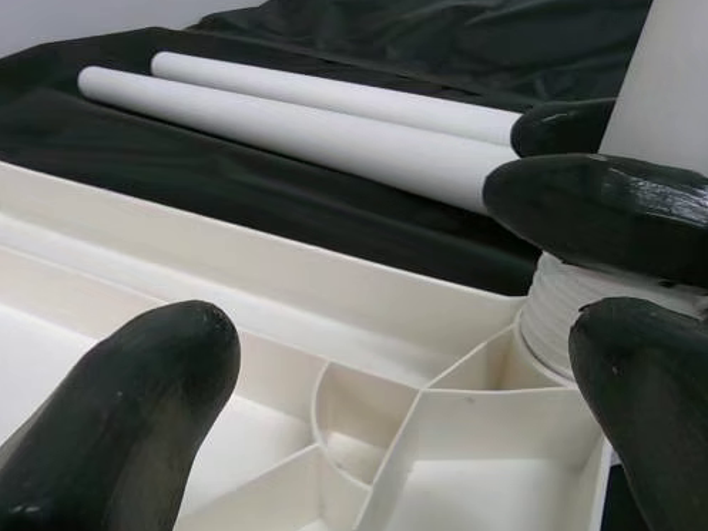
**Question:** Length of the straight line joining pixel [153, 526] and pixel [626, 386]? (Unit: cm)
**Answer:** around 6.7 centimetres

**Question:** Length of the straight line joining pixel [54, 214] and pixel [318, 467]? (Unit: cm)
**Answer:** around 21.8 centimetres

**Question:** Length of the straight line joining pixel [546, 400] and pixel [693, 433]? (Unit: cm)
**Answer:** around 10.8 centimetres

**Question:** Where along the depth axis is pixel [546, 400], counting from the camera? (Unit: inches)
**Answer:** around 6.8 inches

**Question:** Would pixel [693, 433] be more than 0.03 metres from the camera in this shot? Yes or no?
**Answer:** yes

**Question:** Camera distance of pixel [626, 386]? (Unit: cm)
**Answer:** around 8.3 centimetres

